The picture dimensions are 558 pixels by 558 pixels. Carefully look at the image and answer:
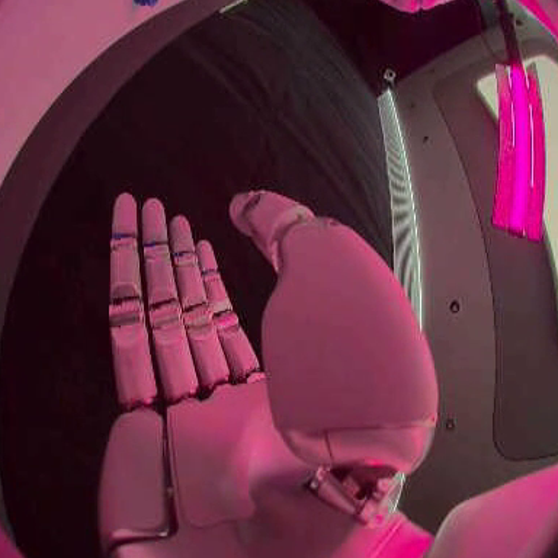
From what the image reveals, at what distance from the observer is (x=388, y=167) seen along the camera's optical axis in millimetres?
1627

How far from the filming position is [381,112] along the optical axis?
1.808 metres

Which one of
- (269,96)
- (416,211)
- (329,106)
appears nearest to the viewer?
(269,96)

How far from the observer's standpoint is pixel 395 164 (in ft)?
5.286

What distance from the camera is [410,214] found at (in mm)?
1499

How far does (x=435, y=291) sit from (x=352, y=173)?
1003 mm

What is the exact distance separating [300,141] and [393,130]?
5.315 feet

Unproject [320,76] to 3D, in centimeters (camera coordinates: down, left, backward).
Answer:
(-111.7, -30.6, -106.3)

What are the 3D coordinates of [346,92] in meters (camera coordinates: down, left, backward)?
(-1.234, -0.585, -1.298)

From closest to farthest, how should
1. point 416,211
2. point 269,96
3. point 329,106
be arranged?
point 269,96
point 329,106
point 416,211

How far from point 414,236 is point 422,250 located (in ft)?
0.396

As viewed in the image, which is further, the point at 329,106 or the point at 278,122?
the point at 329,106

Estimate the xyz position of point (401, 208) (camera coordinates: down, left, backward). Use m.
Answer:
(-0.483, -1.090, -1.505)

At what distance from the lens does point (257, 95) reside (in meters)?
0.696

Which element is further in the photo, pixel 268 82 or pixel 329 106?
pixel 329 106

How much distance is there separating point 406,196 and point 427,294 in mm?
725

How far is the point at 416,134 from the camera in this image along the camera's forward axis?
153.0 centimetres

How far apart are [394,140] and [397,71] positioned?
0.910m

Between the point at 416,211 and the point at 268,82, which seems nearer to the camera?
the point at 268,82

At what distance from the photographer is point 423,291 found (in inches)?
53.53

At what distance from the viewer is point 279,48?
2.724ft

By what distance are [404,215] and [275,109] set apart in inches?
52.98

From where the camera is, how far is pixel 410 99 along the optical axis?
158.5 centimetres
